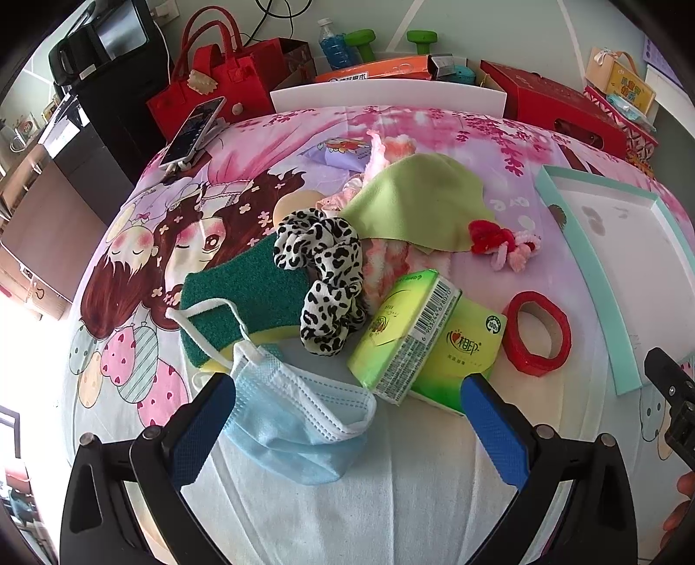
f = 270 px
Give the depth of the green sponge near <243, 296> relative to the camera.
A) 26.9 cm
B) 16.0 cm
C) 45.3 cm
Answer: B)
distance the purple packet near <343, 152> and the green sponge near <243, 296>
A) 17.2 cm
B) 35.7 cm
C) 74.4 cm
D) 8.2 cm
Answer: A)
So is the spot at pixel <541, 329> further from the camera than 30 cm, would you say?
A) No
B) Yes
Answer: A)
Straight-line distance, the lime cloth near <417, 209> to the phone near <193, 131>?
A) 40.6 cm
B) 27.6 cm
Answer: A)
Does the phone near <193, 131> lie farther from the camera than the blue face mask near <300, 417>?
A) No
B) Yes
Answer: B)
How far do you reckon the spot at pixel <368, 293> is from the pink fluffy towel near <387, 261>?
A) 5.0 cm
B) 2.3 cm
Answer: B)
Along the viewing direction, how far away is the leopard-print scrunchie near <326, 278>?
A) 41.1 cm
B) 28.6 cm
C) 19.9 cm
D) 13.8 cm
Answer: D)
